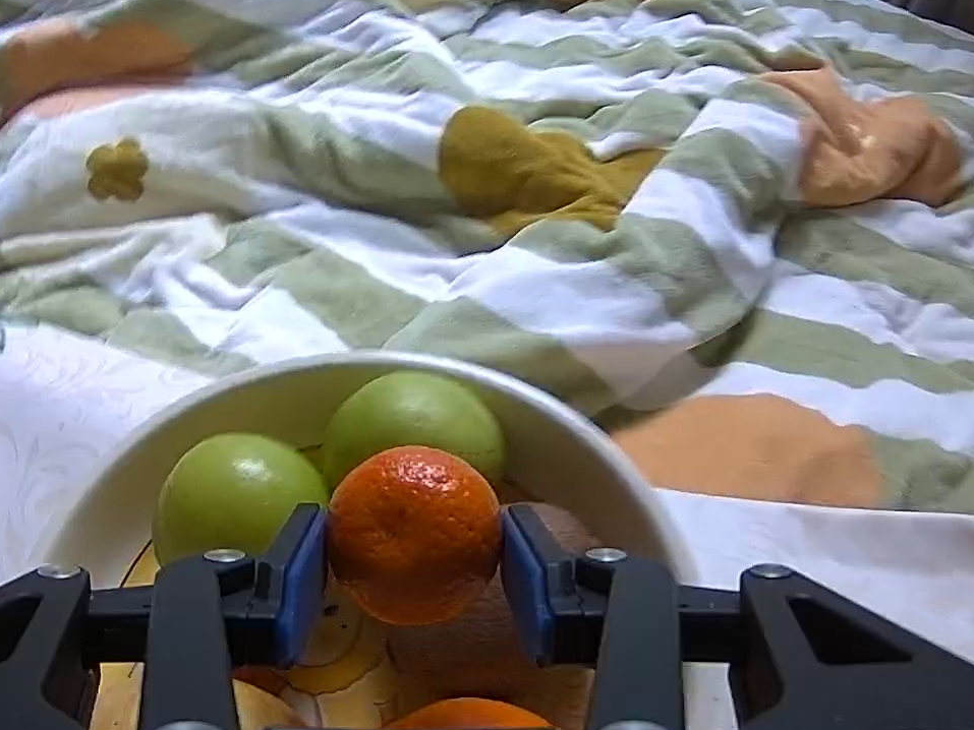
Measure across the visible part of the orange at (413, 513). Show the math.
Actual size ≈ 3.3 cm
Edges: (413, 446), (413, 624)
Size in pixels = 624 − 446 = 178 px
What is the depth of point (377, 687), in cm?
19.9
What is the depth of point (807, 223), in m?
0.574
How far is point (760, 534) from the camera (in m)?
0.238
